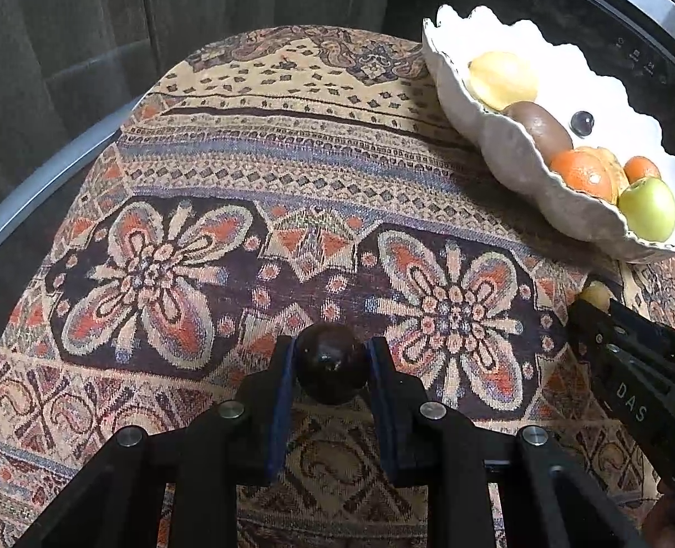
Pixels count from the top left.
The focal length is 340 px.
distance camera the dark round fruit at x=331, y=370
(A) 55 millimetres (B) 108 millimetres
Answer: (B) 108 millimetres
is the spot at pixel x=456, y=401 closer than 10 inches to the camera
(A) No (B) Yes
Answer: (B) Yes
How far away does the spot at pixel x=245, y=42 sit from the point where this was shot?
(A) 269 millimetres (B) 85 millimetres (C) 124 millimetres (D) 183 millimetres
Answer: (A) 269 millimetres
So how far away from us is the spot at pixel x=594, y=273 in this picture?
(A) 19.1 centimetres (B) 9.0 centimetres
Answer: (A) 19.1 centimetres
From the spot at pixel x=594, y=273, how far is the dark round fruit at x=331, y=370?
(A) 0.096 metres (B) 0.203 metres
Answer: (B) 0.203 metres
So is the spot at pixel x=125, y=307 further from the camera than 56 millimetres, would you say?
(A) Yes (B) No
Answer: (A) Yes
